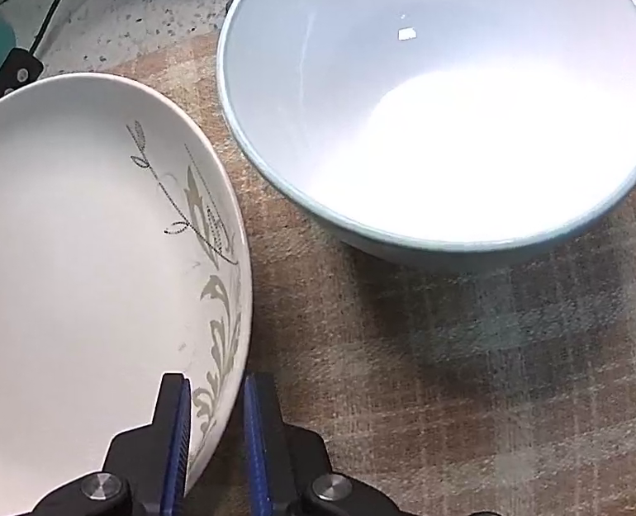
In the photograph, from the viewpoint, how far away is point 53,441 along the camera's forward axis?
15.3 cm

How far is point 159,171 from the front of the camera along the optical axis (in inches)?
6.47

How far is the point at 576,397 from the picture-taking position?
132 millimetres

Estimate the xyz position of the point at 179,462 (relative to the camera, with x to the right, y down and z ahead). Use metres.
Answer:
(-0.025, 0.039, 0.088)

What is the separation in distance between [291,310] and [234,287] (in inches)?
0.98

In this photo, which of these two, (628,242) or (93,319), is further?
(93,319)

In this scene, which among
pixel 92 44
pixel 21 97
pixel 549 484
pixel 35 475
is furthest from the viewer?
pixel 92 44

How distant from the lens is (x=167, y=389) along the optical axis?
0.110 m

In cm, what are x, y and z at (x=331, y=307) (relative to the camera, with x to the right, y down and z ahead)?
(0.4, 1.5, 15.3)

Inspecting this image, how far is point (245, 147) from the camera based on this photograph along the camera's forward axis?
105 millimetres

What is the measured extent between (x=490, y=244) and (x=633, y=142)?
40 millimetres

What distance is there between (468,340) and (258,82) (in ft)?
0.299

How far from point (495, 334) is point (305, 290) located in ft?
0.195

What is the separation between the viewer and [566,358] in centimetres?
13.6

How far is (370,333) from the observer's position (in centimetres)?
14.9

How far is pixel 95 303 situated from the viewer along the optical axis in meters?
0.166

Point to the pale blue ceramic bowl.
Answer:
(445, 79)

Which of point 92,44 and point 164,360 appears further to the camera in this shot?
point 92,44
